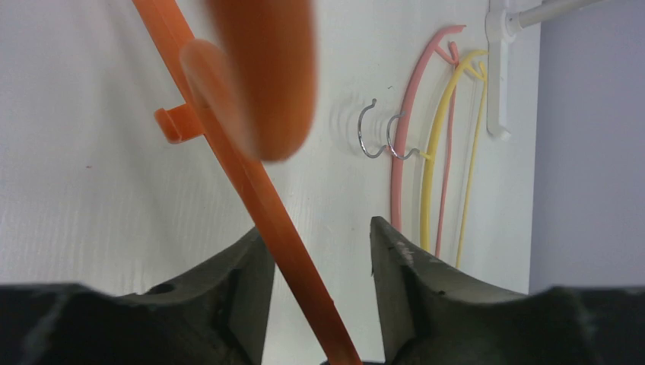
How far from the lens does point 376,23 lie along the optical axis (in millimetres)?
340

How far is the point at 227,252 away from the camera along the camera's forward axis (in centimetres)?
9.9

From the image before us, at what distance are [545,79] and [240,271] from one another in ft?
2.87

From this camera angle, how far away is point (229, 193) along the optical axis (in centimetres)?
23.3

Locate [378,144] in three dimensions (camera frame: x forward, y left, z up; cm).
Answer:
(34.2, -5.3, 4.0)

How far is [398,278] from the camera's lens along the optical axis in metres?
0.09

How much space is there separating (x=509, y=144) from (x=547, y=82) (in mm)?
274

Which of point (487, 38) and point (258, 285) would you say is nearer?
point (258, 285)

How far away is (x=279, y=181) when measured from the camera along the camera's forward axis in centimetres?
26.1

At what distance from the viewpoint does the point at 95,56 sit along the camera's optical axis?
17.9cm

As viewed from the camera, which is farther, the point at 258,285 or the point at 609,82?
the point at 609,82

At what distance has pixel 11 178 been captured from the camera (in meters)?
0.16

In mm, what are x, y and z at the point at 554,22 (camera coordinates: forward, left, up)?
(744, -520, 369)

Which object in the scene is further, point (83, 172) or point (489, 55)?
point (489, 55)

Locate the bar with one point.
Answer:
(251, 182)

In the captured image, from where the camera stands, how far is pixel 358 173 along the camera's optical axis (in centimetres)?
32.3

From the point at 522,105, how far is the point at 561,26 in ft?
0.88

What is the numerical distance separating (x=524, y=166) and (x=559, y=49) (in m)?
0.31
